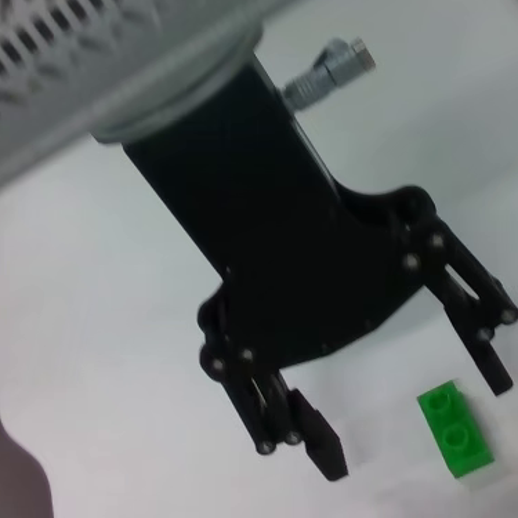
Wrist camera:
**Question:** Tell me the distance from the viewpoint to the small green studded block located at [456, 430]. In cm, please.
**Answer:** Close to 31 cm.

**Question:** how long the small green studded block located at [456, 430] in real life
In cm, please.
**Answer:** Maybe 3 cm.

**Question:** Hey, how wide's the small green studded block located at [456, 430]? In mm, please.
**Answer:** 16 mm or so.

